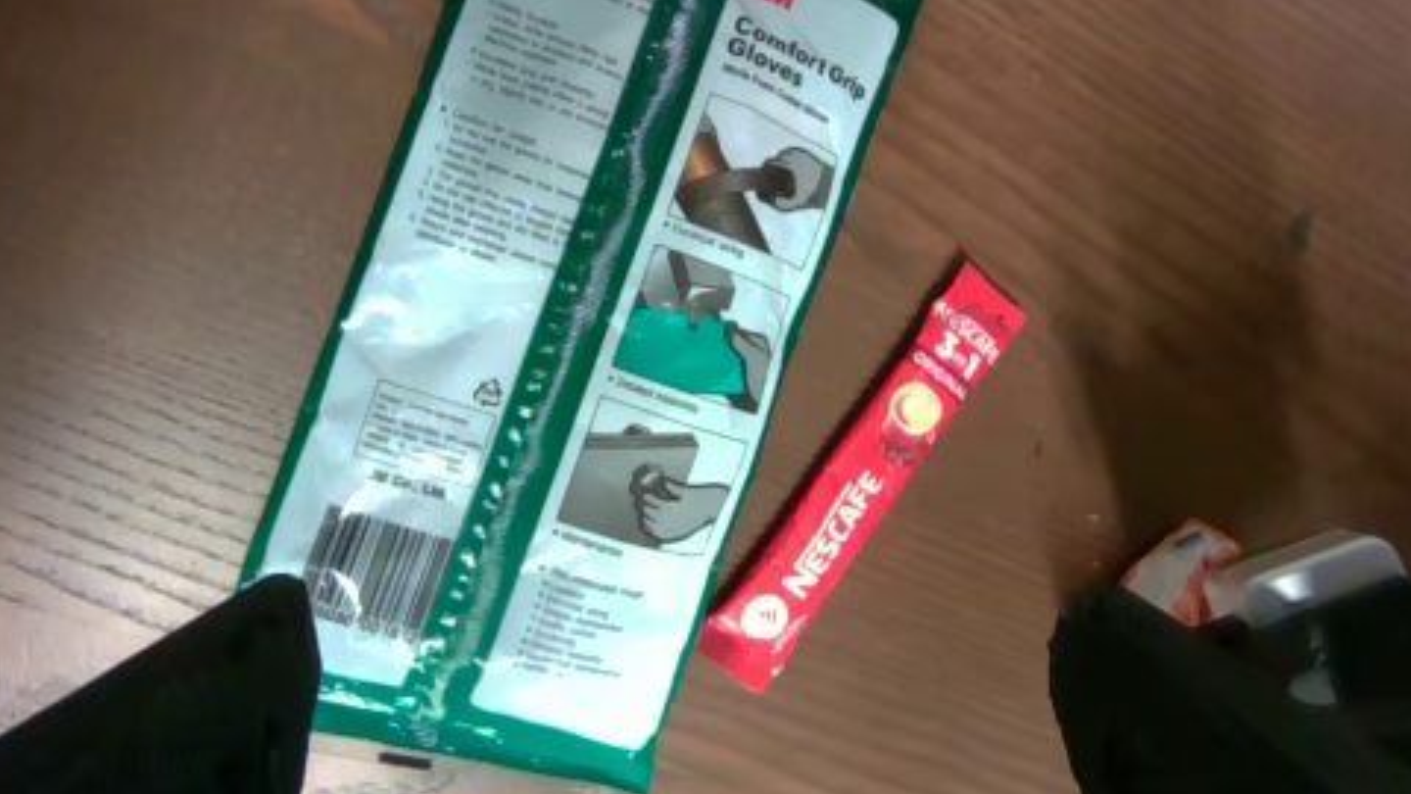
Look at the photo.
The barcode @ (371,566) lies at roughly eleven inches from the camera.
